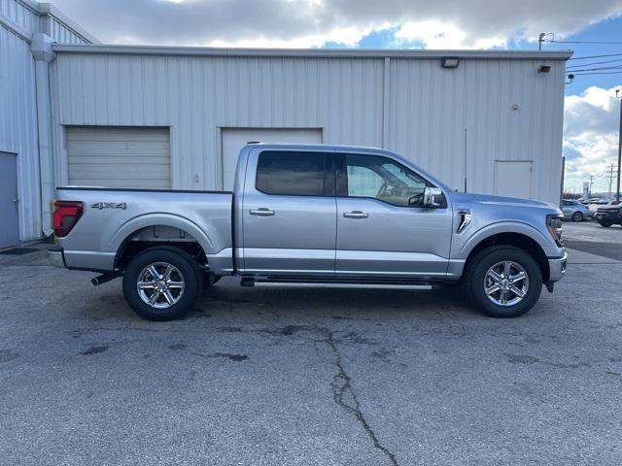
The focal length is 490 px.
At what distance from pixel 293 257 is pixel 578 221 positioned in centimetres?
3052

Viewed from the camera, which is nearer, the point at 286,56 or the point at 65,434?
the point at 65,434

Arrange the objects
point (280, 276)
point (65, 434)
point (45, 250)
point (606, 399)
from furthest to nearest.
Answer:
point (45, 250) > point (280, 276) > point (606, 399) > point (65, 434)

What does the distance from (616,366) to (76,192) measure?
5809mm

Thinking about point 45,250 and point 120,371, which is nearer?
point 120,371

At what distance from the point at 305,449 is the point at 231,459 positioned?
1.48 feet

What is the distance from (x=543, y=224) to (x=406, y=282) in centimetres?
179

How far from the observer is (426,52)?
12570 millimetres

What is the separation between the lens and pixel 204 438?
10.3ft

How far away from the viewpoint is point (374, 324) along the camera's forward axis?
5711 mm

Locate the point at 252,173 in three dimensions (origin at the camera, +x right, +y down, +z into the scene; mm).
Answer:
(-697, -709, 5816)

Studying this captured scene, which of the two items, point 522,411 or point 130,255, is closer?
point 522,411

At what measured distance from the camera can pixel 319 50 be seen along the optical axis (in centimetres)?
1246

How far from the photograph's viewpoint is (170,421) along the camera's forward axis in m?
3.34

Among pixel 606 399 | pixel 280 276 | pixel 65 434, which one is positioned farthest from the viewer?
pixel 280 276

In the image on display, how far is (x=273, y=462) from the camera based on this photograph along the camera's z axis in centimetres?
287

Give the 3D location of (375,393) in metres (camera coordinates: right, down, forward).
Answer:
(0.50, 1.25, 3.83)

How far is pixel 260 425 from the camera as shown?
330 cm

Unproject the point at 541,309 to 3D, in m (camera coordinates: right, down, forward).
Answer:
(3.08, 1.02, 6.55)

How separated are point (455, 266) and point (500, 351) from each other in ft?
4.18

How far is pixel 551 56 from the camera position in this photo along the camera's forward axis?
12.6 metres

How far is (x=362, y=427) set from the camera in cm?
329

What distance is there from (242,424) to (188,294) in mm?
2631
